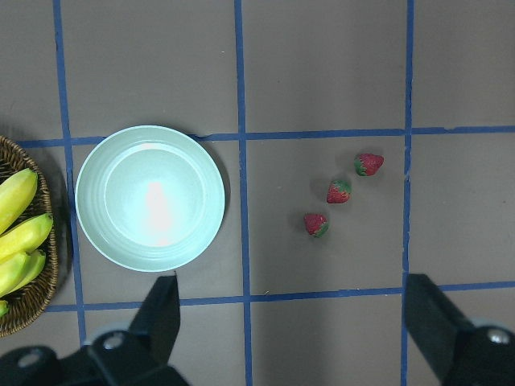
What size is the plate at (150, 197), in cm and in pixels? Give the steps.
True size: about 19.3 cm
Edge pixels: (76, 198), (224, 198)
Size in the image = 224 - 76 = 148 px
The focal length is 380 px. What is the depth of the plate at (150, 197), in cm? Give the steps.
Distance = focal length * true size / size in the image = 380 * 19.3 / 148 = 49.6 cm
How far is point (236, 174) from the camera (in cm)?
53.0
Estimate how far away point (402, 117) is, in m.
0.536
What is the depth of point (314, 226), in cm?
51.6
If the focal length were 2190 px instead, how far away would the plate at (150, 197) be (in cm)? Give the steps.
Distance = focal length * true size / size in the image = 2190 * 19.3 / 148 = 285.6 cm
